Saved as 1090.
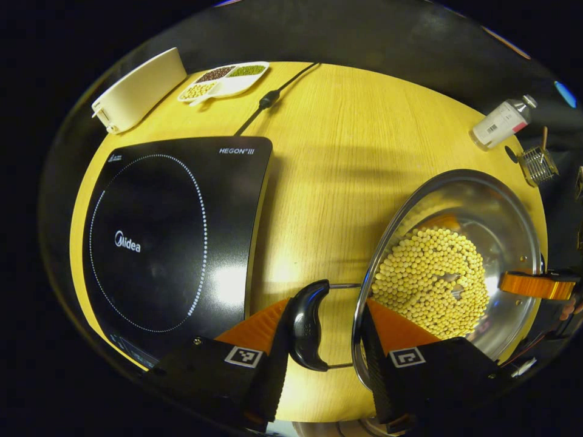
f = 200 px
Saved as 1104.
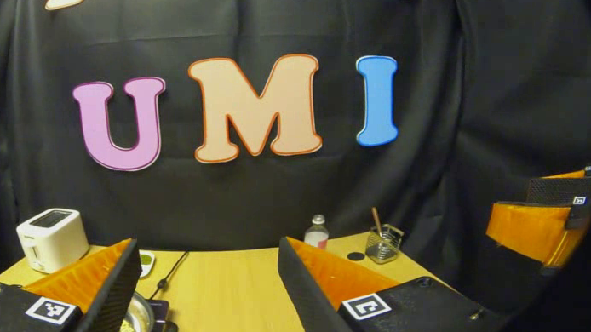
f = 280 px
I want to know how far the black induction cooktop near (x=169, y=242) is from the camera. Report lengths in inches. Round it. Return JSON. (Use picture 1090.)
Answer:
{"result_in": 6}
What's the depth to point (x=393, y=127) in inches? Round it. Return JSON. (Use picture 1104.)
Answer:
{"result_in": 30}
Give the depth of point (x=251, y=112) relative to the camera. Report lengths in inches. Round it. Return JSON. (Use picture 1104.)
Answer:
{"result_in": 24}
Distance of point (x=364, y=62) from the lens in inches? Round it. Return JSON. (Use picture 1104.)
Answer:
{"result_in": 27}
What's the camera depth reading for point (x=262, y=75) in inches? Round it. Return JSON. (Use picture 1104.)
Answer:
{"result_in": 24}
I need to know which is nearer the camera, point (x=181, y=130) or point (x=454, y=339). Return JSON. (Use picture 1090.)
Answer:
{"result": "point (x=454, y=339)"}
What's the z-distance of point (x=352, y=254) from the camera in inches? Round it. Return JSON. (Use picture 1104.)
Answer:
{"result_in": 29}
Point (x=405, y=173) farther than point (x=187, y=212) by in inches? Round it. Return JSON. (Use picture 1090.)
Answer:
{"result_in": 2}
